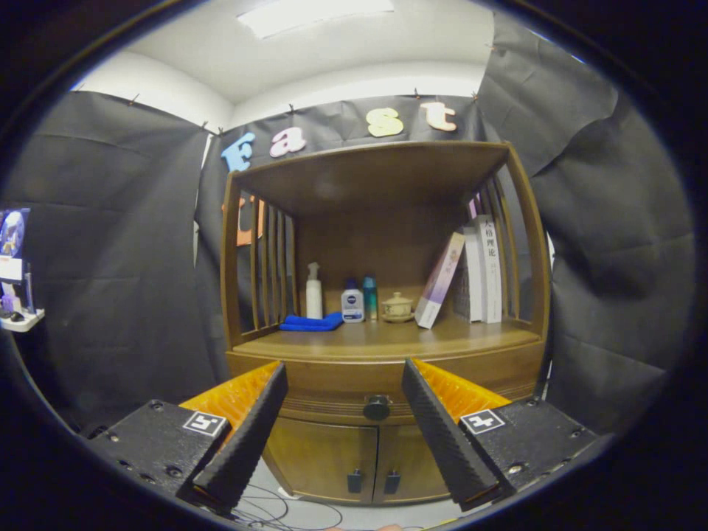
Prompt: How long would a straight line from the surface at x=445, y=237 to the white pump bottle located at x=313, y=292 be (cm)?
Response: 42.5

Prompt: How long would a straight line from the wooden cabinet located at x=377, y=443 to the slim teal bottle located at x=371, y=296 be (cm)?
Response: 44.7

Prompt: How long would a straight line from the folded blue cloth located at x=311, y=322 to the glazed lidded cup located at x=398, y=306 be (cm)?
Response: 22.0

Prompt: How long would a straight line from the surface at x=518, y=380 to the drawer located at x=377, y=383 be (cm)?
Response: 23.6

